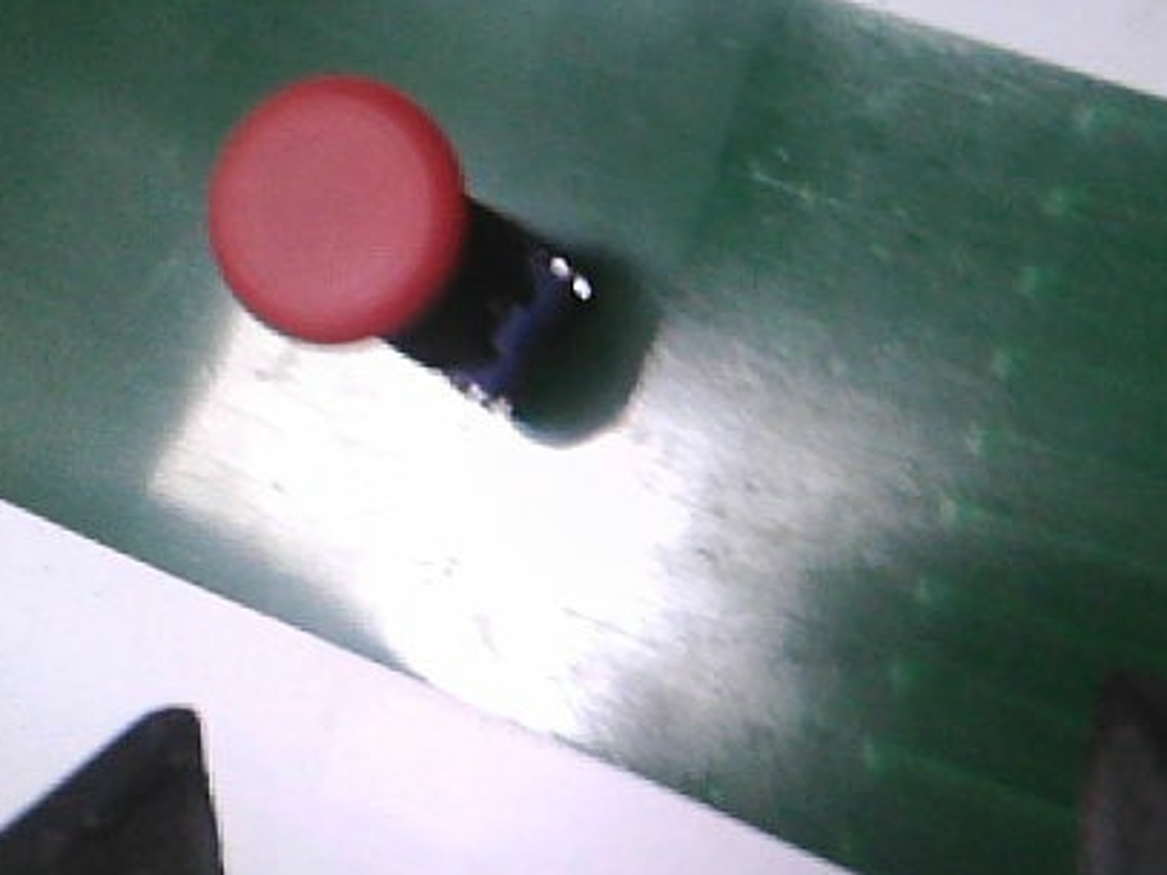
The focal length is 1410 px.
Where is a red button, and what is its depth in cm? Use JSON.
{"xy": [336, 179], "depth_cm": 18.3}
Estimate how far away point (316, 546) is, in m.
0.28
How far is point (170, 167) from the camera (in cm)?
28.8
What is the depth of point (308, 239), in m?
0.18
